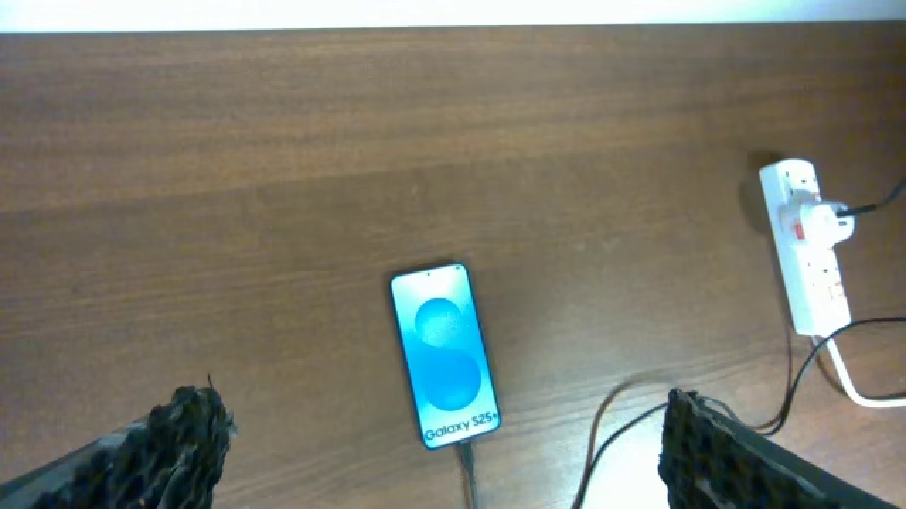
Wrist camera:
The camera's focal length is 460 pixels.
remaining stroke from the fingertips to the phone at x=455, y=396 = 247 millimetres
